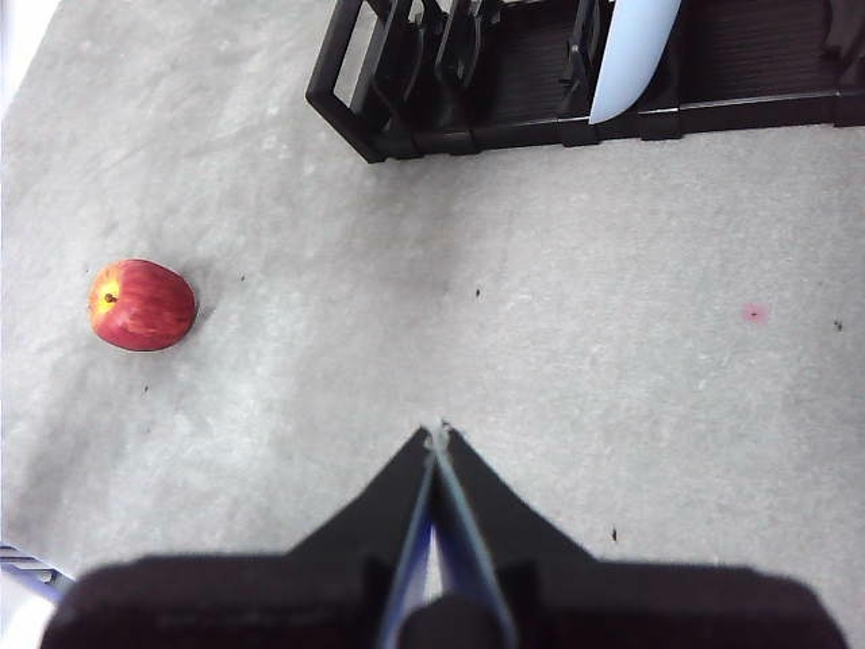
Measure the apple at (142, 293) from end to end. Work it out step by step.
Actual span ≈ 7.1 cm
Endpoints: (142, 260), (142, 350)
Span in pixels = 350 - 260 = 90 px
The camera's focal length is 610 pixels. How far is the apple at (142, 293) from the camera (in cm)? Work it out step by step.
Distance from the camera = focal length · actual span / span in pixels = 610 · 7.1 / 90 = 48.1 cm
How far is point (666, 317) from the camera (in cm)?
33.4
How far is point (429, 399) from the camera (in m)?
0.383
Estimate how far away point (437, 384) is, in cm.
38.4
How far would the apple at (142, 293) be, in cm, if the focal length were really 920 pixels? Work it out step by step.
Distance from the camera = focal length · actual span / span in pixels = 920 · 7.1 / 90 = 72.6 cm
